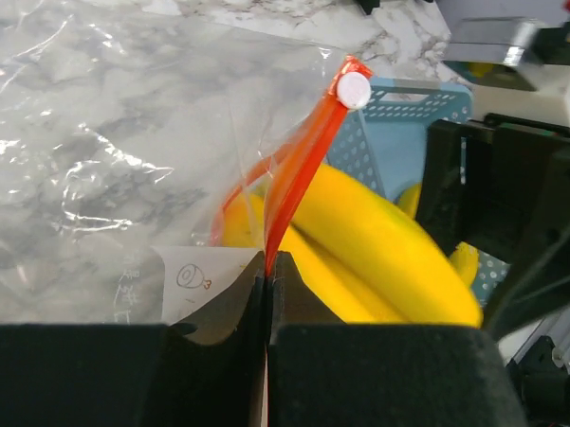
In this image, the point at (560, 3) is behind the point at (499, 196) by roughly 332 millimetres.
The nearer to the camera, of the point at (99, 165) and the point at (228, 146), is the point at (99, 165).
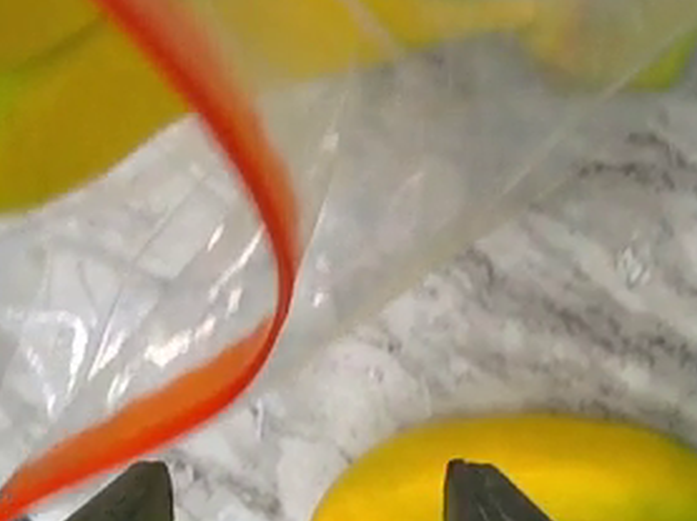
In this image, the point at (683, 304) is behind the point at (76, 166) by roughly 109 millimetres.
The nearer to the camera, of the point at (304, 434) and the point at (357, 517), is the point at (357, 517).
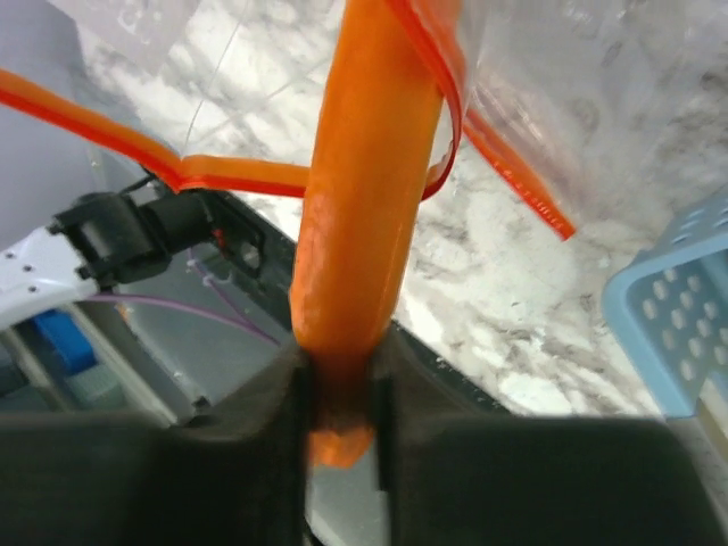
In this image, the point at (524, 168) is behind the point at (663, 76) by roughly 59 millimetres.
The nearer to the camera, of the point at (669, 516) and the point at (660, 331), is the point at (669, 516).
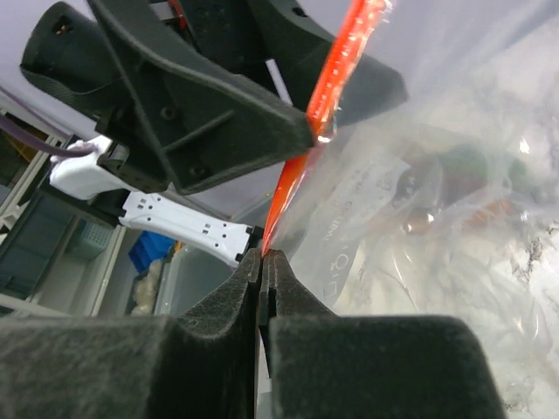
In this image, the point at (218, 253) is behind the point at (283, 28) by roughly 350 millimetres.
The nearer to the camera, of the point at (104, 230) and the point at (140, 227), is the point at (140, 227).
